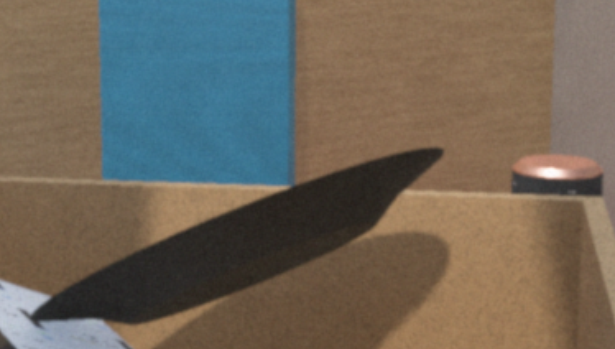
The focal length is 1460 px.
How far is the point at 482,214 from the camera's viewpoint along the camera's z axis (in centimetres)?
86.6

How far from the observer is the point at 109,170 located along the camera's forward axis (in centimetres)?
246.2

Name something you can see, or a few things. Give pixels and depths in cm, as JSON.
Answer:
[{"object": "plate", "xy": [242, 246], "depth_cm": 65.9}]

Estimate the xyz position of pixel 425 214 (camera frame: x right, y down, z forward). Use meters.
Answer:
(0.069, 0.024, 0.870)

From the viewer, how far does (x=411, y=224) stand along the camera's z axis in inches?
34.35

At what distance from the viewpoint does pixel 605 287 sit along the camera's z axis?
0.684 metres

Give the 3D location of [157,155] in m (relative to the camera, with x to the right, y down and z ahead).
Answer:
(-0.253, -0.032, 2.455)

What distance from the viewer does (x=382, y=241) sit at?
2.877 feet

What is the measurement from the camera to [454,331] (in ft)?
2.896

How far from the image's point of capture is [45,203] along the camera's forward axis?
35.36 inches

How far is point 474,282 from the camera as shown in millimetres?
875
